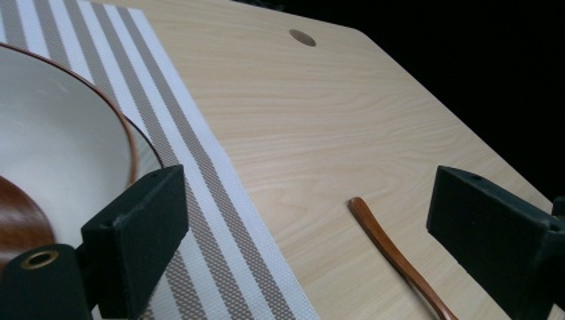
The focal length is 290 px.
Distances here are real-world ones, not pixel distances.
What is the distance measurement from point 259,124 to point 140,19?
0.179 m

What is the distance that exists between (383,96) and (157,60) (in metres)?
0.327

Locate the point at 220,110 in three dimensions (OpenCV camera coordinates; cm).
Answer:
(-5.7, -4.6, 26.4)

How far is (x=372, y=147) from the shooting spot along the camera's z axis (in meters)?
0.334

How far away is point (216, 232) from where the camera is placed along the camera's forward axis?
183 millimetres

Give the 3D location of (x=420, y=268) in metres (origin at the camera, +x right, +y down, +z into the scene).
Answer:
(0.114, 0.089, 0.237)

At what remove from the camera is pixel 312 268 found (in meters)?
0.194

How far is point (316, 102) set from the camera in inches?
13.77

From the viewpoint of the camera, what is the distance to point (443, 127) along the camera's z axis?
1.551 feet

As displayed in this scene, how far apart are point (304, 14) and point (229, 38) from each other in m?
1.415

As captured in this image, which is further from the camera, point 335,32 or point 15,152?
point 335,32

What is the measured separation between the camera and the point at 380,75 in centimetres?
50.9

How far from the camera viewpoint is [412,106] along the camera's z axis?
477mm

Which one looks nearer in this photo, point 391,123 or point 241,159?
point 241,159

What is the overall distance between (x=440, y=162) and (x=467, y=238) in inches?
13.47

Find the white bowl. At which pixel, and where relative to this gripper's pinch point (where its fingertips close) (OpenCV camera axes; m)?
[53, 146], offset (-0.112, -0.014, 0.015)

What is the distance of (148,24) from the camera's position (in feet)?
1.008

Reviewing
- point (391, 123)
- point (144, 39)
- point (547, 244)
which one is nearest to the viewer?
point (547, 244)
